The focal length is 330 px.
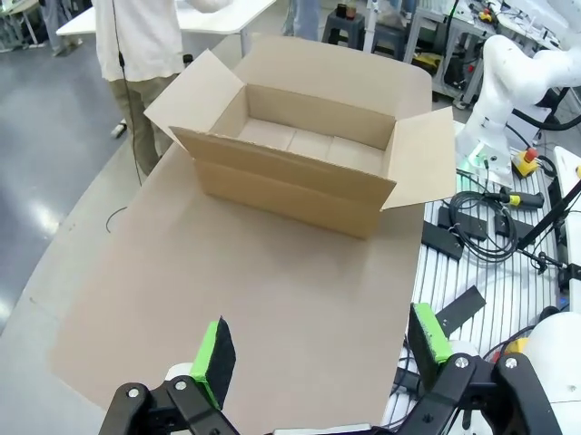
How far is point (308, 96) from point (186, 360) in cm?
58.0

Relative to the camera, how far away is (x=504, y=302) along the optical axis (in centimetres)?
69.6

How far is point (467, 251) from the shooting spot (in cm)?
77.2

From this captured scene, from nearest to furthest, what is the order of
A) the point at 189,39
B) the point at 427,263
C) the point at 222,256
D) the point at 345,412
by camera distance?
1. the point at 345,412
2. the point at 222,256
3. the point at 427,263
4. the point at 189,39

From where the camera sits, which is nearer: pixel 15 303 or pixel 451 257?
pixel 451 257

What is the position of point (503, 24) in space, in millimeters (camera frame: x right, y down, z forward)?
(1401, -1279, 1537)

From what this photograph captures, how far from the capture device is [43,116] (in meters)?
2.20

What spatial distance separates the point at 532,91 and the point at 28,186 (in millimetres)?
2720

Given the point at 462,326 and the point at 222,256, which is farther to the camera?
the point at 462,326

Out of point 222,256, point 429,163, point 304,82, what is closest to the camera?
point 429,163

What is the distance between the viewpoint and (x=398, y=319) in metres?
0.54

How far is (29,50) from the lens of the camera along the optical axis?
3037 mm

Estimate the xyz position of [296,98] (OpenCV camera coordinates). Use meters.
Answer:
(0.018, -0.275, 0.703)

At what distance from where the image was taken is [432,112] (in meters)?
0.60

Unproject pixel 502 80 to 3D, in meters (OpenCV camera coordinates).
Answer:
(0.578, -0.381, 0.699)

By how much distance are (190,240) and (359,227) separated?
1.046ft

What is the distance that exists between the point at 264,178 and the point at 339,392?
1.228 feet

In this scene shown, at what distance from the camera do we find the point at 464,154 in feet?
3.04

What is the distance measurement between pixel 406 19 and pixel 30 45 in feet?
15.16

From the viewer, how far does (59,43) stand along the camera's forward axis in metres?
2.66

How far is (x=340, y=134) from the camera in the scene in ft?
2.47

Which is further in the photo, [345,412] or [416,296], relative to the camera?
[416,296]

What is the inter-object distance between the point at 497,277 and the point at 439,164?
441 millimetres
